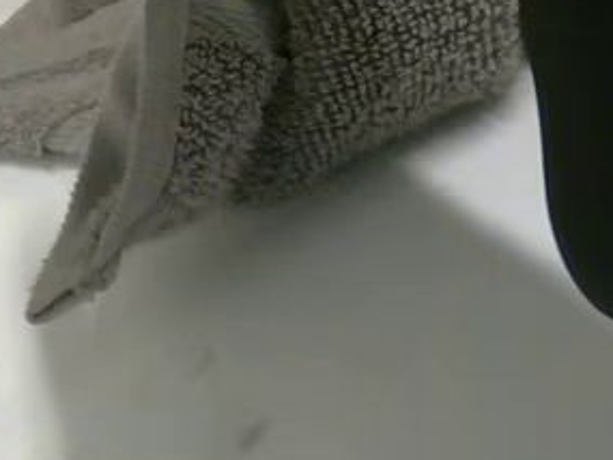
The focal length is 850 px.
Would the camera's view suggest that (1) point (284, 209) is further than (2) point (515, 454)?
Yes

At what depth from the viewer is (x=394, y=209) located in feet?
0.56

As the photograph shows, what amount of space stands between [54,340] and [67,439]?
34 millimetres

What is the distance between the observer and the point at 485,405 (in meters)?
0.13

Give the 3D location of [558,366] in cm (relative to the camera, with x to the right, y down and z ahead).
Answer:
(3.6, 2.0, 12.9)

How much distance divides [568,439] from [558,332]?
1.9cm

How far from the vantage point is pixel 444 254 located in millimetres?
156

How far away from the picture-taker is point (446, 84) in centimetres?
17.7

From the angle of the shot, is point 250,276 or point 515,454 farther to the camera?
point 250,276

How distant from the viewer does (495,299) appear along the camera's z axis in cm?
14.3

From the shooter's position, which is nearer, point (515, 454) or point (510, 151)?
point (515, 454)

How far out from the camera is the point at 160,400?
0.16 meters

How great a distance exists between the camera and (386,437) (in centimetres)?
13.2

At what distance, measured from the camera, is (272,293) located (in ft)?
0.55

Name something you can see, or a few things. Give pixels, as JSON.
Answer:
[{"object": "cloth", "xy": [355, 9]}]

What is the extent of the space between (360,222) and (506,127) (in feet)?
0.12

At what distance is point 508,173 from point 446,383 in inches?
1.97

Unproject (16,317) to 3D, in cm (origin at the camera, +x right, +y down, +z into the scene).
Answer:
(-7.2, 2.2, 20.6)
